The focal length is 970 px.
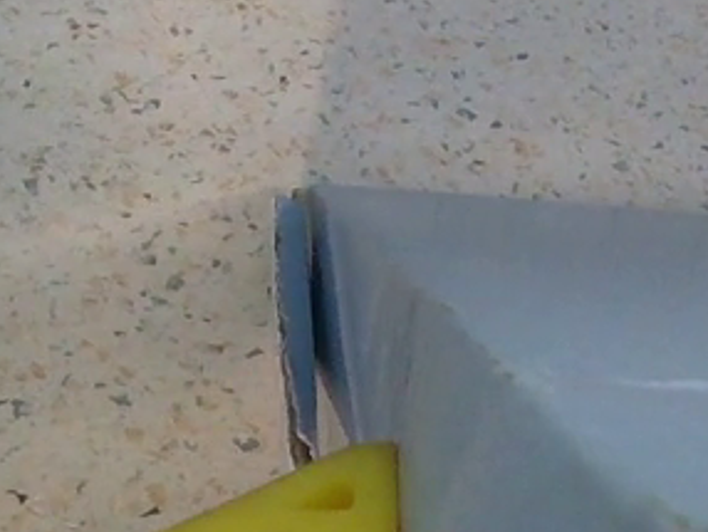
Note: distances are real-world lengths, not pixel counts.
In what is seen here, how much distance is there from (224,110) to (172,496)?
0.286ft

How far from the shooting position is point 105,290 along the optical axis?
0.19 meters

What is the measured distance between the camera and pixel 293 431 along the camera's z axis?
7.03 inches

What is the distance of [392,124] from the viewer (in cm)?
22.5

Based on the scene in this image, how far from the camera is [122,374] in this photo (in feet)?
0.59

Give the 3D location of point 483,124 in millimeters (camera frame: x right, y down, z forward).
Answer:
(32, -34, 231)

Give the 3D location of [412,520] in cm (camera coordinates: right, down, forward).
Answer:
(0.5, 2.0, 7.7)

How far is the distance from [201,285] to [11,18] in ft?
0.27

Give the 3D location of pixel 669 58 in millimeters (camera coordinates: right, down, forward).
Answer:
(87, -57, 258)

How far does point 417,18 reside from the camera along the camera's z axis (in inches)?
9.66

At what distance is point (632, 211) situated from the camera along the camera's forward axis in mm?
225

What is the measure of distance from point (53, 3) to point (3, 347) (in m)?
0.09

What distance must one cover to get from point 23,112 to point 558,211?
11.9cm

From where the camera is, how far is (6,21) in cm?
21.6

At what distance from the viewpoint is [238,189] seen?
0.675 feet

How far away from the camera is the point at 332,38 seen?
235mm
